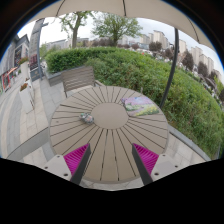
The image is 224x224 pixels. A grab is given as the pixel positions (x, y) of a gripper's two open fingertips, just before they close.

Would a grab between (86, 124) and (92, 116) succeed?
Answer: Yes

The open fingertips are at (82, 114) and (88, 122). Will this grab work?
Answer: No

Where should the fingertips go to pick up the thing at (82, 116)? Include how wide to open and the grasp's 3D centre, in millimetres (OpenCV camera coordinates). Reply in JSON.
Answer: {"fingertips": [[88, 125], [92, 115]], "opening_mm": 88, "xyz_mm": [-128, 52, 516]}

